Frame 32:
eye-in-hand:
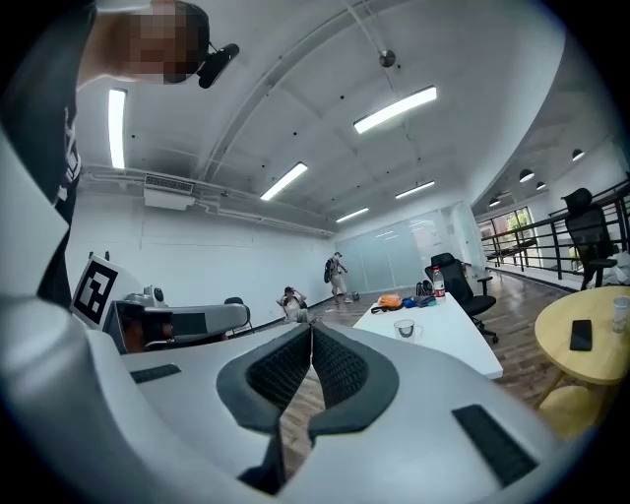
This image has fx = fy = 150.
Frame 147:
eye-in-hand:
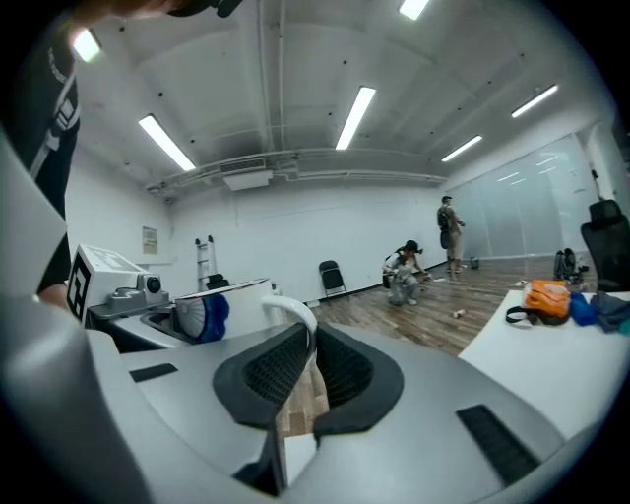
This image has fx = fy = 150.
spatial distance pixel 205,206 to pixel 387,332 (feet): 14.2
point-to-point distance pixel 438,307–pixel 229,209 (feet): 14.4
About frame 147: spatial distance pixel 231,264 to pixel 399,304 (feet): 11.1
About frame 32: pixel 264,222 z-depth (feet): 13.1
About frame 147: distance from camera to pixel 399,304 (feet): 7.2
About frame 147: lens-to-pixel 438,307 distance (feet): 5.5
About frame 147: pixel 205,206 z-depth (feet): 10.0
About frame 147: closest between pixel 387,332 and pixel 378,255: pixel 387,332
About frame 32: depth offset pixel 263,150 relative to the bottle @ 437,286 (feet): 6.3
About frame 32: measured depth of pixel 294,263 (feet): 16.0
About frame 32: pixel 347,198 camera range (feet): 17.1
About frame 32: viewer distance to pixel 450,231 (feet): 12.6
